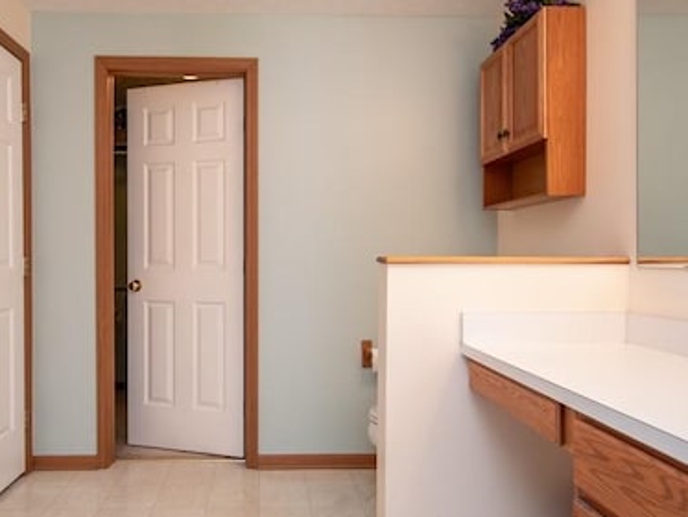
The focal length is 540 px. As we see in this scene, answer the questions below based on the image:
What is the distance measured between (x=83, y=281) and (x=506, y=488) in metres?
2.06

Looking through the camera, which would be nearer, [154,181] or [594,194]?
[594,194]

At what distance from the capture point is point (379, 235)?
2.83 meters

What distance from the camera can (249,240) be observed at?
106 inches

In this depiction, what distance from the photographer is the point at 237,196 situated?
2.82 metres

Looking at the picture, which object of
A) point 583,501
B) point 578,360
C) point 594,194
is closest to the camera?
point 583,501

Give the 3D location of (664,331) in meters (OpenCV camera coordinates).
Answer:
(0.94, 0.21, 1.75)

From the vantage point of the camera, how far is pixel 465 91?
2.87m

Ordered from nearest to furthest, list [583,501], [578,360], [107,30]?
[583,501], [578,360], [107,30]

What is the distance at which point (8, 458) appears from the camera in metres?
2.33

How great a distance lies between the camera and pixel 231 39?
8.74 feet

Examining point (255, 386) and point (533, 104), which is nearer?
point (533, 104)

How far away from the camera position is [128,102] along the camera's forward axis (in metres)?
2.92

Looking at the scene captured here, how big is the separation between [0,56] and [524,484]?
2709 mm

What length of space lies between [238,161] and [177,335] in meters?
1.00

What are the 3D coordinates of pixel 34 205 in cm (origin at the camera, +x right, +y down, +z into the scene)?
(-155, -26, 252)

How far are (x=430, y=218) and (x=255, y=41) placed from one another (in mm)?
1276

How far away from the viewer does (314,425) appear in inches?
109

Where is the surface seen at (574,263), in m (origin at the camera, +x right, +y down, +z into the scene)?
(0.74, 0.01, 1.88)

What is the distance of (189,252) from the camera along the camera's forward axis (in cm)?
285

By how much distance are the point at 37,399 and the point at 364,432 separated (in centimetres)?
166

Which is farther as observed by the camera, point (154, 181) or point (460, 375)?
point (154, 181)

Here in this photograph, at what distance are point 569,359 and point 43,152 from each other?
2.45 metres
